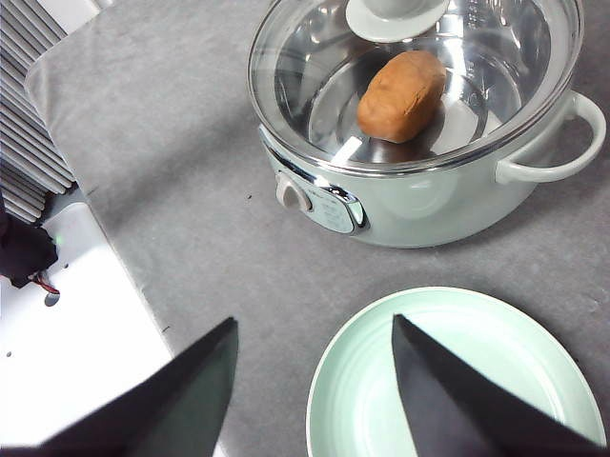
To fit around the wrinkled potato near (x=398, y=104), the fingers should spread 6.1 centimeters.
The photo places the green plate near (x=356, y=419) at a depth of 33.8 centimeters.
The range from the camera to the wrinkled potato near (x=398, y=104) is 34.6 centimeters.
